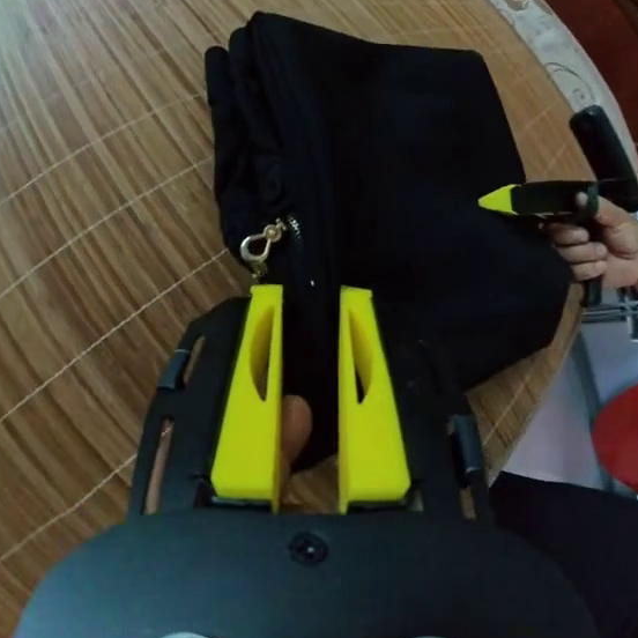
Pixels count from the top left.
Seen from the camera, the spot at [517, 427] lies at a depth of 315 mm.
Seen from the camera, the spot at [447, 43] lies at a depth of 338 mm.
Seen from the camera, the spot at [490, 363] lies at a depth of 258 mm.
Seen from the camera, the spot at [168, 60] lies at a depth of 195 mm.
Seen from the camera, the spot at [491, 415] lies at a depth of 297 mm.
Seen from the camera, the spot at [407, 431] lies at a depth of 76 mm.
